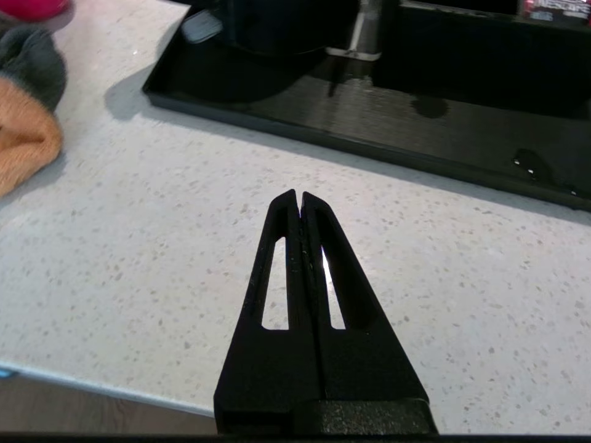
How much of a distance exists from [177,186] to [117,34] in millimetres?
174

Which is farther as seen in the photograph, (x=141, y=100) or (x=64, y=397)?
(x=64, y=397)

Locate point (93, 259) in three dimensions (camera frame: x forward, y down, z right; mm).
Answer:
(253, 25, -134)

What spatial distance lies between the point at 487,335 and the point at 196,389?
179 mm

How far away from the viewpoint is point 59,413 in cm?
95.2

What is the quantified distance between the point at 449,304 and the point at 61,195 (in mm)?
274

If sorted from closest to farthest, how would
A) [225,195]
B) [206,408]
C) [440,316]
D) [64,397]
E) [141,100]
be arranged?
[206,408]
[440,316]
[225,195]
[141,100]
[64,397]

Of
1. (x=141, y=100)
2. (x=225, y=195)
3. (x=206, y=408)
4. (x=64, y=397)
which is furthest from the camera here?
(x=64, y=397)

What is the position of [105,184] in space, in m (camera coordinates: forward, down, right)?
(0.279, -0.027, -0.138)

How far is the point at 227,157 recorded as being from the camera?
0.297 meters

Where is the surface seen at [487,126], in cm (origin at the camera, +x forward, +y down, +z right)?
(32.2, -7.4, 14.9)

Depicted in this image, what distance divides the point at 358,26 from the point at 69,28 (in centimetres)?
26.0

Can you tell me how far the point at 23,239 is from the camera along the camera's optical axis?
255 mm

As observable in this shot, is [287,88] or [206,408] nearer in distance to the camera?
[206,408]

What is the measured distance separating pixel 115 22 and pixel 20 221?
0.207 metres

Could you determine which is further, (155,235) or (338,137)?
(338,137)

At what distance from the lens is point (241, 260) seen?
26.2cm

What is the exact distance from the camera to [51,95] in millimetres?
300

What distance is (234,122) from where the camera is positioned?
12.00 inches

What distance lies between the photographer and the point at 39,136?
0.258 m

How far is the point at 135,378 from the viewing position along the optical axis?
22.3 centimetres

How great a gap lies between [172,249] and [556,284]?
253 mm

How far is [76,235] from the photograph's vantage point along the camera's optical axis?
260 mm
